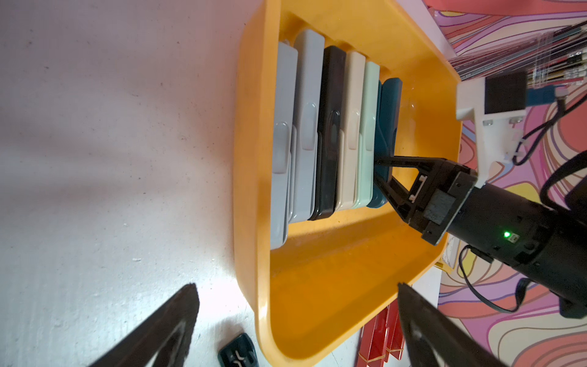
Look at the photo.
The remaining forward travel before the fingers are even with the shallow yellow plastic storage box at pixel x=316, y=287 is 77 mm.
For the TCP to aim directly at the black case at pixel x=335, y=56, the required in-plane correction is 35 mm right and 97 mm up.
From the lens, the black case is about 174 mm away.
Measured sideways from the fingers, the position of the shallow yellow plastic storage box is 23 mm right.
